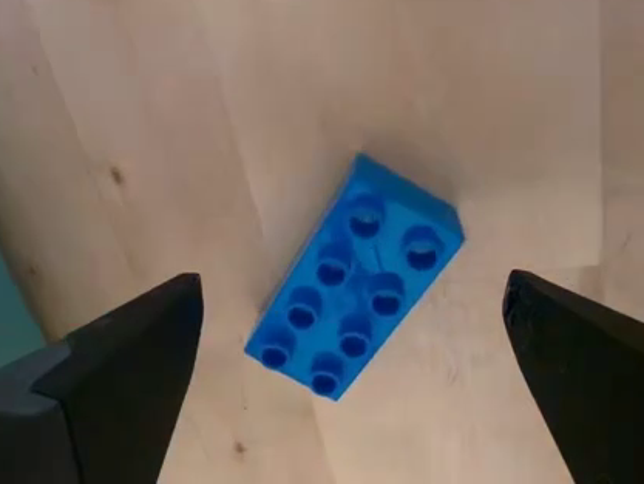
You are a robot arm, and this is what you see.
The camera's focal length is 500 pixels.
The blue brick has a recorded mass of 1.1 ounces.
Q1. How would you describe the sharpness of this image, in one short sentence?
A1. The image is somewhat soft and slightly blurred.

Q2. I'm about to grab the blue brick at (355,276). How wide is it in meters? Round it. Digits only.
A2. 0.03

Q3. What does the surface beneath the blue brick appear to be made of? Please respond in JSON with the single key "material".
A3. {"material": "wood"}

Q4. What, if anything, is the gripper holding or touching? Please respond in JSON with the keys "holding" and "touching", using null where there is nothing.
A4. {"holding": null, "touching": null}

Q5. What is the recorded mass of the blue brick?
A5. 1.1 ounces

